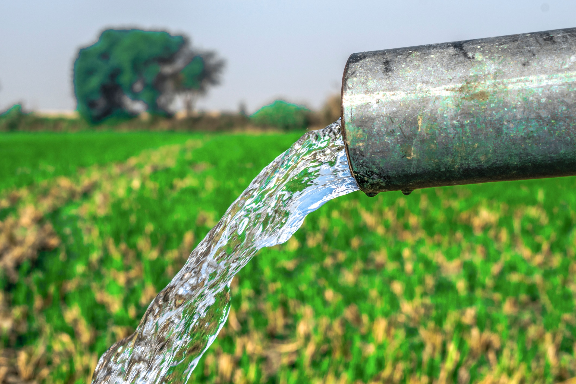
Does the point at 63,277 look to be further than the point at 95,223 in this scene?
No

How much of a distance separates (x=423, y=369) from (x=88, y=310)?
72.3 inches

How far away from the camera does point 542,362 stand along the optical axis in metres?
2.15

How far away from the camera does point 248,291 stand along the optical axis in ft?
9.55

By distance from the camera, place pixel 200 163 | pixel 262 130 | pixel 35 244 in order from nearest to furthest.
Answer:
1. pixel 35 244
2. pixel 200 163
3. pixel 262 130

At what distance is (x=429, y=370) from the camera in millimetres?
2078

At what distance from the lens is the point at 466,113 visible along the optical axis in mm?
687

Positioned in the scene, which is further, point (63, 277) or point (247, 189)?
point (63, 277)

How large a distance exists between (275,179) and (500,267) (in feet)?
8.79

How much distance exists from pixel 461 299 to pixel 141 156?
34.9 ft

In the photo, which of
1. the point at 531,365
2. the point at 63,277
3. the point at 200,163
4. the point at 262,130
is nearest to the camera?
the point at 531,365

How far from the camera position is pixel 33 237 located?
3.81 meters

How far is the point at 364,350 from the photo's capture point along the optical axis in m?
2.23

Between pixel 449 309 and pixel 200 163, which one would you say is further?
pixel 200 163

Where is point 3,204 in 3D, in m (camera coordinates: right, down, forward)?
(-3.30, 0.15, 5.33)

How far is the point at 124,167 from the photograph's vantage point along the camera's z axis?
9.55 meters

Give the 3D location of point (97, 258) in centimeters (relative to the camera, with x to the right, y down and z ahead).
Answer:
(-143, 50, 346)

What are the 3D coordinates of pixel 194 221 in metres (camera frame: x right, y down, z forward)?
(-0.86, 0.27, 4.23)

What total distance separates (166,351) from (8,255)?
109 inches

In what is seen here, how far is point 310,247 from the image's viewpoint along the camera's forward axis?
3635mm

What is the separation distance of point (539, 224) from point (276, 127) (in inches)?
1255

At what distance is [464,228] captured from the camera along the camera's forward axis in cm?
408

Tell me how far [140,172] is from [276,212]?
7.55 m
